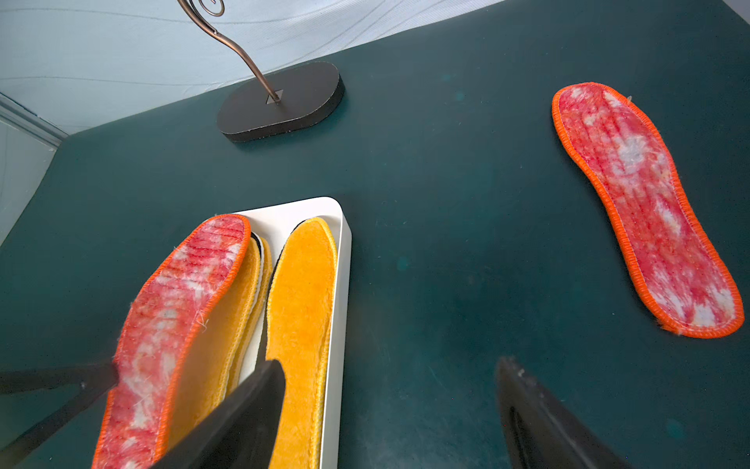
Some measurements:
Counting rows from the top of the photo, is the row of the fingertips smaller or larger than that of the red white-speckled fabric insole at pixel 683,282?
Larger
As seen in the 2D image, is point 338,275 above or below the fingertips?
Above
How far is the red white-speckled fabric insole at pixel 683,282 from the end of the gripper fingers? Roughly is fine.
Approximately 10 in
